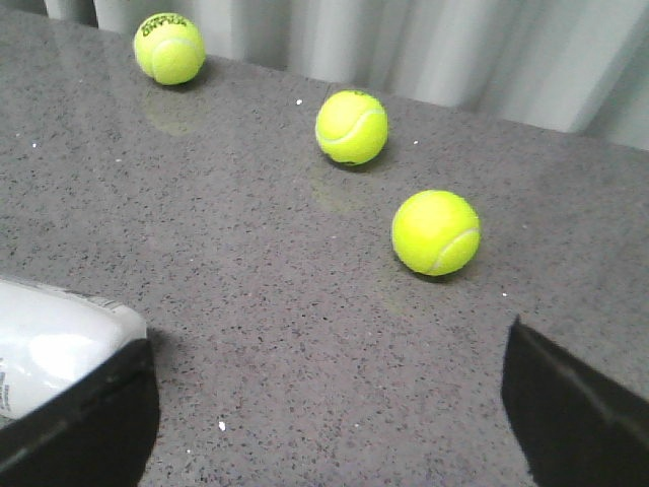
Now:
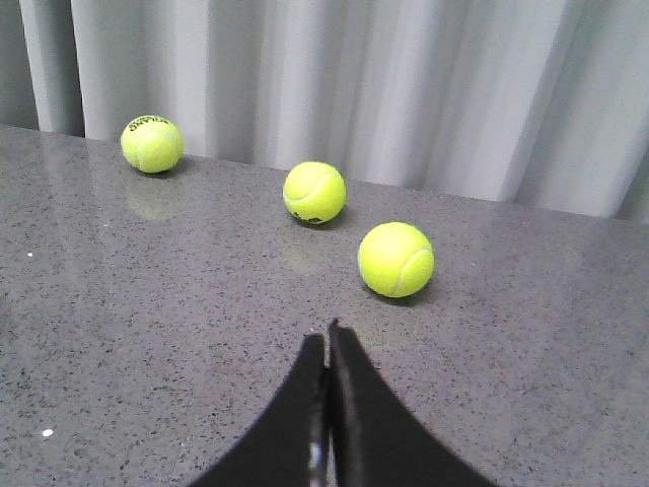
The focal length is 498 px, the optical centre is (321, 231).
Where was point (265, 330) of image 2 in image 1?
[282, 310]
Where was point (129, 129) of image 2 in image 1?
[142, 33]
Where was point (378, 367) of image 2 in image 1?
[400, 364]
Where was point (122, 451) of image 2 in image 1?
hidden
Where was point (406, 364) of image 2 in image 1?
[431, 361]
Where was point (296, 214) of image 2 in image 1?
[328, 155]
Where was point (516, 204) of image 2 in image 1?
[589, 137]
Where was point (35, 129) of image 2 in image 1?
[43, 14]
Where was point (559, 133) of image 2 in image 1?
out of view
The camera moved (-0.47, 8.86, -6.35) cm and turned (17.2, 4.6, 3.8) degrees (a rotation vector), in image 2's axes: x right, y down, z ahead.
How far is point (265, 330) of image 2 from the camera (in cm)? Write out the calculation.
Same point in image 1: (282, 310)
Lens distortion: small
With the camera's turn undone = (282, 310) rotated by (-17.2, -4.6, -3.8) degrees = (246, 482)
Shift in y = 482 − 330 = 152 px
Pixels from centre = 482 − 231 = 251 px
Depth = (focal length × move down − pixels from centre × move ahead) / shift = (498 × 8.86 − 251 × (-6.35)) / 152 = (4412.28 − (-1593.85)) / 152 = 6006.13 / 152 = 39.5 cm
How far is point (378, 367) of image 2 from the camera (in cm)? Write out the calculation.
Same point in image 1: (400, 364)
Lens distortion: small
With the camera's turn undone = (400, 364) rotated by (-17.2, -4.6, -3.8) degrees = (382, 536)
Shift in y = 536 − 367 = 169 px
Pixels from centre = 536 − 231 = 305 px
Depth = (focal length × move down − pixels from centre × move ahead) / shift = (498 × 8.86 − 305 × (-6.35)) / 169 = (4412.28 − (-1936.75)) / 169 = 6349.03 / 169 = 37.6 cm
